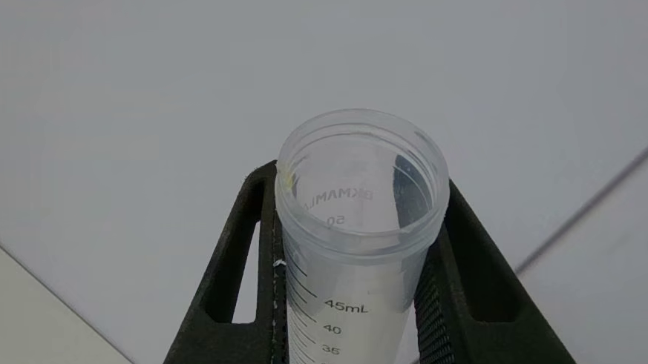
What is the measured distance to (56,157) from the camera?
323mm

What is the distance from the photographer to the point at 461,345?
0.351ft

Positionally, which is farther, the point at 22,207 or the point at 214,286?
the point at 22,207

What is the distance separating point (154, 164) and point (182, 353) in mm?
212

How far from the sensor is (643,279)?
220mm

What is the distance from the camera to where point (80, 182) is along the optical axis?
323 mm

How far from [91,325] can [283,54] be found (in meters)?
0.273

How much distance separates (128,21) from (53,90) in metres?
0.079

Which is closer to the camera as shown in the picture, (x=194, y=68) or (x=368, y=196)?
(x=368, y=196)

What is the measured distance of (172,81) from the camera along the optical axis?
0.272 m

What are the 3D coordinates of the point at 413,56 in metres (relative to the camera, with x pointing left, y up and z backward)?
(-0.041, 0.057, -0.224)

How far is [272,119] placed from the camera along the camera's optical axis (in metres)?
0.258

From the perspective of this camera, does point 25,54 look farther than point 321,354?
Yes

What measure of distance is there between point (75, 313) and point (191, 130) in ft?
0.675

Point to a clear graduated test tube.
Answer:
(360,249)

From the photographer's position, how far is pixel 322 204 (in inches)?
6.38

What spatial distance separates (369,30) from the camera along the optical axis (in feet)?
0.745

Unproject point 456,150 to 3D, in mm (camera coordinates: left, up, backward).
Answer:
(-62, 15, -230)
